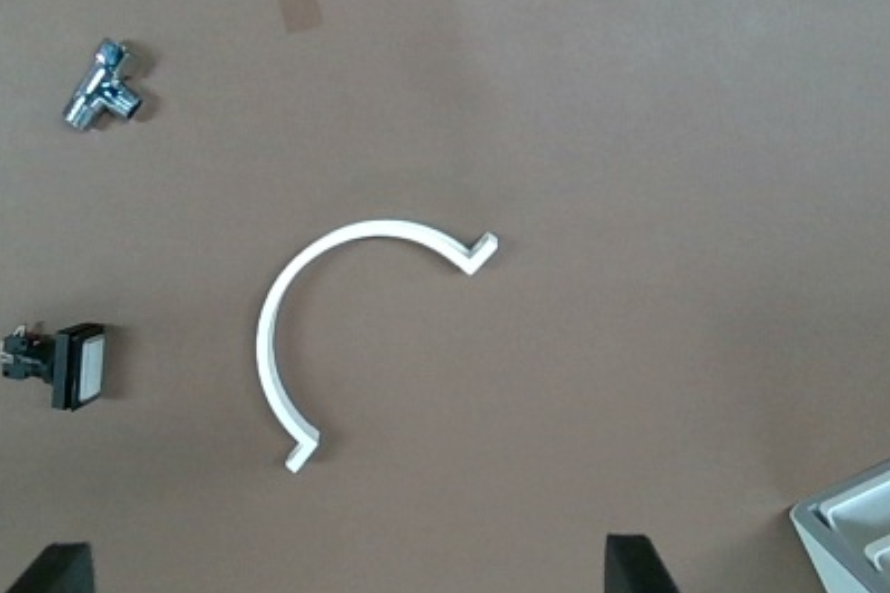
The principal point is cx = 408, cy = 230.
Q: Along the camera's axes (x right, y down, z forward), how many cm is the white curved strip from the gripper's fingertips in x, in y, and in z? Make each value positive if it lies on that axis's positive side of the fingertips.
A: (4.9, -4.4, 38.0)
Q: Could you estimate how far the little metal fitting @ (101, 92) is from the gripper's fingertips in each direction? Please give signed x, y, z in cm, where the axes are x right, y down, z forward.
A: (-18.0, -14.8, 37.0)
